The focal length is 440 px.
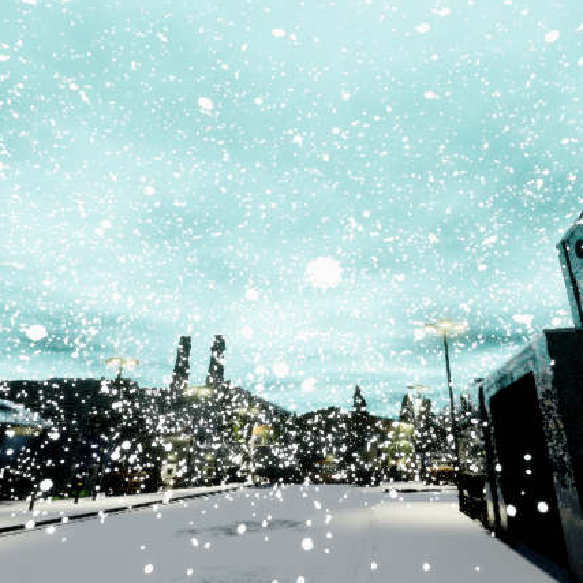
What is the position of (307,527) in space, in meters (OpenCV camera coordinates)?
(0.94, 10.34, 20.24)

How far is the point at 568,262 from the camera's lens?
2479cm

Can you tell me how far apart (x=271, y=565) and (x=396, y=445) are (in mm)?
55244

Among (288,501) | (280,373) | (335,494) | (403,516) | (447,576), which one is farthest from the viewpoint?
(335,494)

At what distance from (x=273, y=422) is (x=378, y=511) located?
48.0 metres

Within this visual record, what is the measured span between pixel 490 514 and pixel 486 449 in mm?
2134

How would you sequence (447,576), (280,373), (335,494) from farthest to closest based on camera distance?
1. (335,494)
2. (447,576)
3. (280,373)

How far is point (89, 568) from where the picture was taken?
13707mm

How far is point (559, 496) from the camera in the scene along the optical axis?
9351mm

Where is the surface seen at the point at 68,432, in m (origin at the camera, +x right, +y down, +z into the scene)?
(-20.04, 12.76, 44.88)

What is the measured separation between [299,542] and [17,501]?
30.7m

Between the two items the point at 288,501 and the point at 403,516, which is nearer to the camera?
the point at 403,516

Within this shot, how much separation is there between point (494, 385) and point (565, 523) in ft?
18.7

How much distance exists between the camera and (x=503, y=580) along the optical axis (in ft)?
30.7

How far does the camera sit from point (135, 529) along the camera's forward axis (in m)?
21.5

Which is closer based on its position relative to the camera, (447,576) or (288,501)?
(447,576)

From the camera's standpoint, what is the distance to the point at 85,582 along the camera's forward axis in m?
12.1

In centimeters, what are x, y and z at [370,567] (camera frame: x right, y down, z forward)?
(203, 663, 1095)

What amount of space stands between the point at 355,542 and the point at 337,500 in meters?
19.5

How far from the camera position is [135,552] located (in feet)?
52.2

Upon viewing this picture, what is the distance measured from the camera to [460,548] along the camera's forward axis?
13.0 metres

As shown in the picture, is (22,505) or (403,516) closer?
(403,516)

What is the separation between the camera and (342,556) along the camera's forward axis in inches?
548
